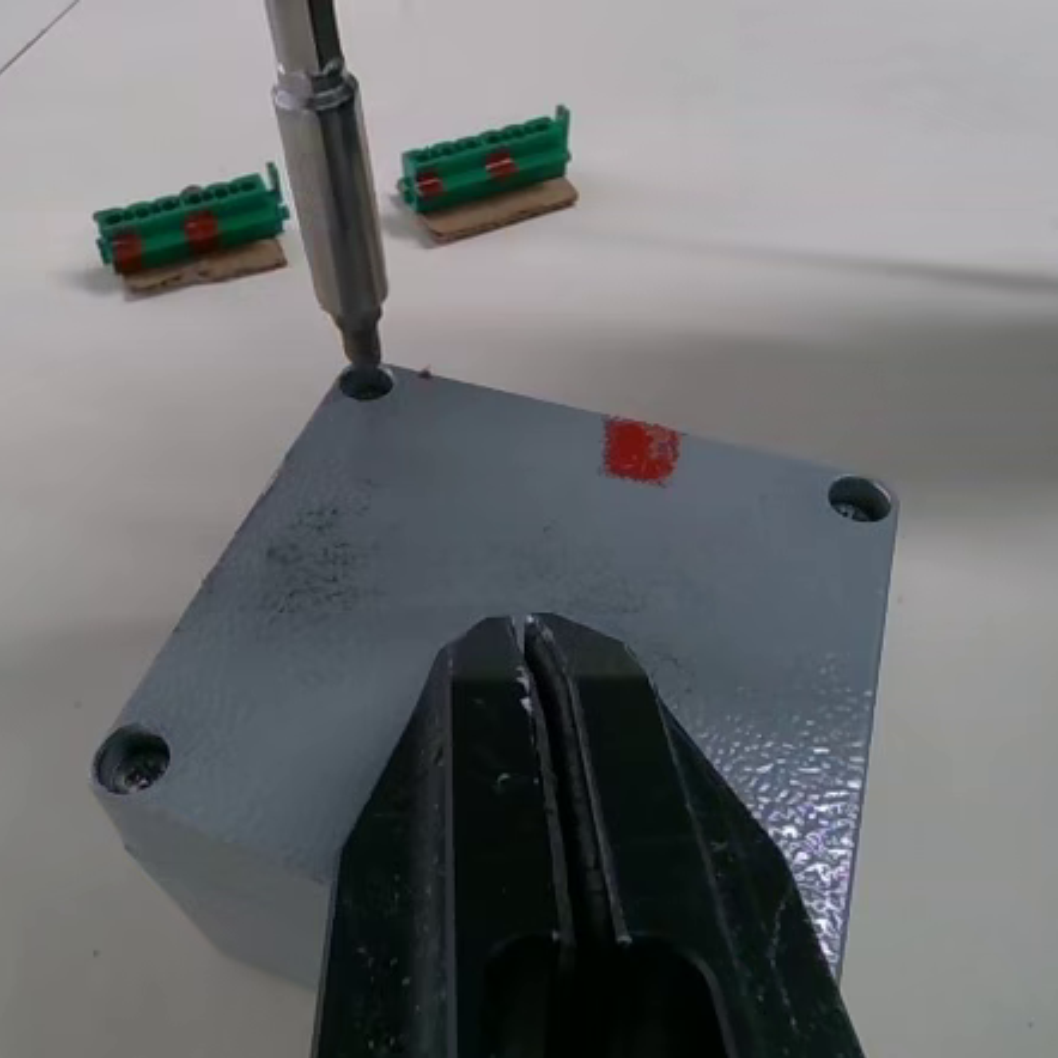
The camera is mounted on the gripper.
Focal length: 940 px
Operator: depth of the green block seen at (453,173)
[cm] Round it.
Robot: 24 centimeters
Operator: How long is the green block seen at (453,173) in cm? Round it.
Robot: 5 centimeters
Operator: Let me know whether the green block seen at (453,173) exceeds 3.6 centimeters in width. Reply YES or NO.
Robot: NO
